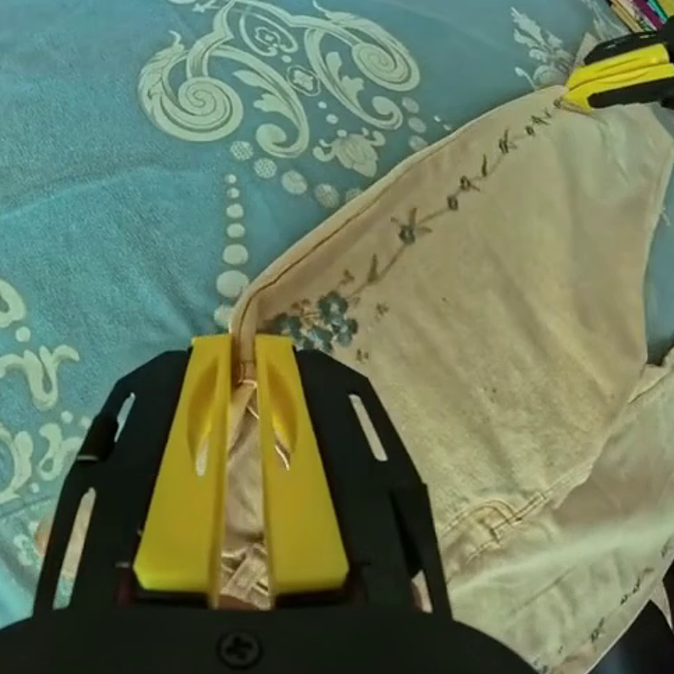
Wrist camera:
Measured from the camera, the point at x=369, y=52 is 34.2 cm away.
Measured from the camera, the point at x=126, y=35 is 26.1 cm away.
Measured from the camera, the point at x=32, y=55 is 22.9 cm away.
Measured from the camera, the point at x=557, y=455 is 31.7 cm away.
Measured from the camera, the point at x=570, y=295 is 34.6 cm away.
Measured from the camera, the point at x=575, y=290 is 34.8 cm away.
